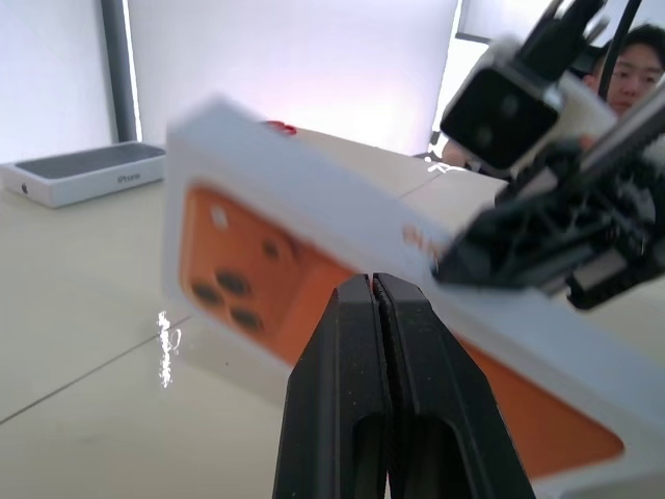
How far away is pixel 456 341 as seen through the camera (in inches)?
2.72

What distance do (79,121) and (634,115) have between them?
94.6 centimetres

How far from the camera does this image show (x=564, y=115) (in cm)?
18.0

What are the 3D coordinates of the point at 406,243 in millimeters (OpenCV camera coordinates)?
(25, -2, 142)

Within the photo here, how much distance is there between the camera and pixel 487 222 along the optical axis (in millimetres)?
130

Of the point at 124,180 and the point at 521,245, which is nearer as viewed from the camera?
the point at 521,245

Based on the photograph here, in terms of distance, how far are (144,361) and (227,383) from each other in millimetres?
56

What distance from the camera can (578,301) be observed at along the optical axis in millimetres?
151

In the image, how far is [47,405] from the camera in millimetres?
218

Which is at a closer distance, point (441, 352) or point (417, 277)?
point (441, 352)

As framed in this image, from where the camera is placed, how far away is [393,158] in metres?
0.77

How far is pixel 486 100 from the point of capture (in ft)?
0.60

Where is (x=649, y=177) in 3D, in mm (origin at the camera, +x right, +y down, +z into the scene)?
(105, -24, 135)

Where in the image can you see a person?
[636, 62]

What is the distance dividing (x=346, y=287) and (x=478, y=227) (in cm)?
6.4

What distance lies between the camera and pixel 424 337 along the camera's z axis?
0.07 metres
